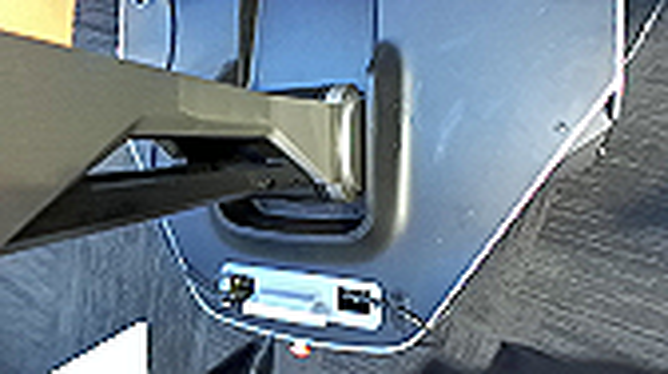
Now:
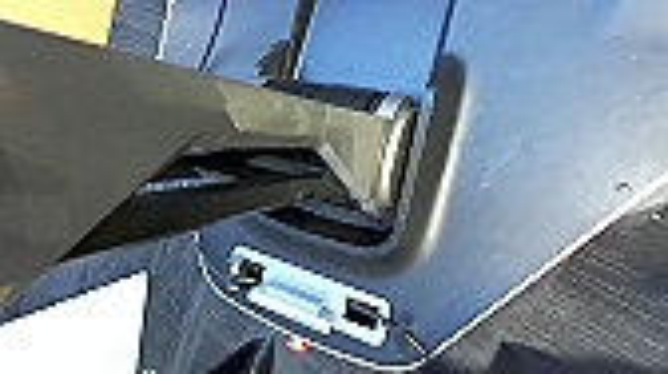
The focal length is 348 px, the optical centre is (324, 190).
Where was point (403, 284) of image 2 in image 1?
[386, 262]
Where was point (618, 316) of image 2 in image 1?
[602, 260]
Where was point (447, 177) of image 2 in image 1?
[404, 152]
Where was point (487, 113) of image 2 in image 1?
[427, 86]
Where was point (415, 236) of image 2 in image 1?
[387, 213]
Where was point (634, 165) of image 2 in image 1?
[565, 105]
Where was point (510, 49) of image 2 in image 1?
[436, 26]
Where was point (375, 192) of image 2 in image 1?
[339, 177]
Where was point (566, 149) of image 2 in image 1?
[504, 103]
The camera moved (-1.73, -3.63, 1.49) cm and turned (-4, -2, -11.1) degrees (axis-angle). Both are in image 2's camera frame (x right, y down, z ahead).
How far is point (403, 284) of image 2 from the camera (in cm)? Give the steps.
Same point in image 1: (386, 262)
Lens distortion: small
Corrected for the turn = (386, 262) rotated by (4, 2, 11.1) degrees = (385, 249)
Shift in y = 249 - 284 = -35 px
Pixels from centre = 249 - 190 = 59 px
Depth = (focal length · move down - pixels from centre · move ahead) / shift = (348 · (-3.63) - 59 · 1.49) / (-35) = (-1263.24 - 87.91) / (-35) = -1351.15 / (-35) = 38.6 cm
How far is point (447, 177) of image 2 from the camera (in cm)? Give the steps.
Same point in image 1: (404, 152)
Lens distortion: small
Corrected for the turn = (404, 152) rotated by (4, 2, 11.1) degrees = (426, 145)
Shift in y = 145 - 177 = -32 px
Pixels from centre = 145 - 190 = -45 px
Depth = (focal length · move down - pixels from centre · move ahead) / shift = (348 · (-3.63) - (-45) · 1.49) / (-32) = (-1263.24 - (-67.05)) / (-32) = -1196.19 / (-32) = 37.4 cm
